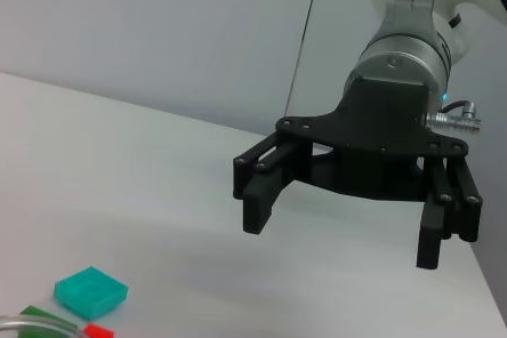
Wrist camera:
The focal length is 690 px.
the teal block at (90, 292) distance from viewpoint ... 42.1 cm
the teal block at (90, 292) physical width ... 3.6 cm
